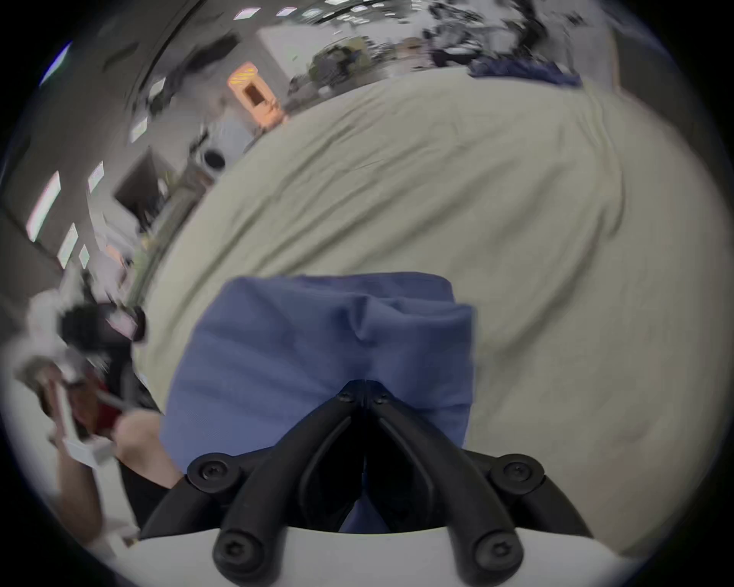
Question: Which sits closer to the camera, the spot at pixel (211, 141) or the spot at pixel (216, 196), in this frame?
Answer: spot at pixel (216, 196)

